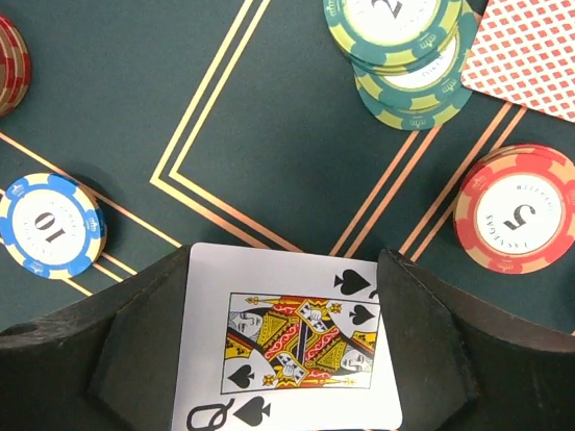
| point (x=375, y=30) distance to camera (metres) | 0.118 |
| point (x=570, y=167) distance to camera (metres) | 0.126 |
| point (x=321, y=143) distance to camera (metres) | 0.143 |
